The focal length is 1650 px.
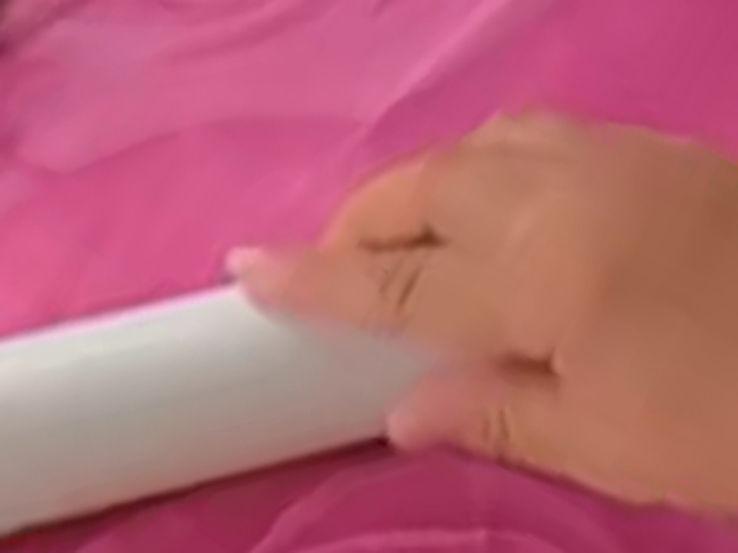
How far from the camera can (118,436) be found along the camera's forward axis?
0.344 metres

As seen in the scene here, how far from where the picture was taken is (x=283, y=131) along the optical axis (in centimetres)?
43.0

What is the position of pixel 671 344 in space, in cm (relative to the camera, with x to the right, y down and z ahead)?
(5.9, 1.3, 31.8)

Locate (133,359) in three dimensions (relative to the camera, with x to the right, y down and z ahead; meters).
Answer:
(-0.049, 0.017, 0.343)

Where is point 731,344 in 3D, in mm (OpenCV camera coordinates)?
(70, 13, 314)

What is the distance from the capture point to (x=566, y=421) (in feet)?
1.084

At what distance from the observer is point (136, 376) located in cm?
34.3

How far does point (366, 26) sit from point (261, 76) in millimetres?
34

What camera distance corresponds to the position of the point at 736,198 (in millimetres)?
324

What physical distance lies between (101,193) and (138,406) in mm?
85

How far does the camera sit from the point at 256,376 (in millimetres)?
346

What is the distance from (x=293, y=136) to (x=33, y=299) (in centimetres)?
8.2

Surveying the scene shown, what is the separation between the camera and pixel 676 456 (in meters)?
0.323

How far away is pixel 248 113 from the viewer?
433mm

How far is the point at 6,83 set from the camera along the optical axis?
43.8cm
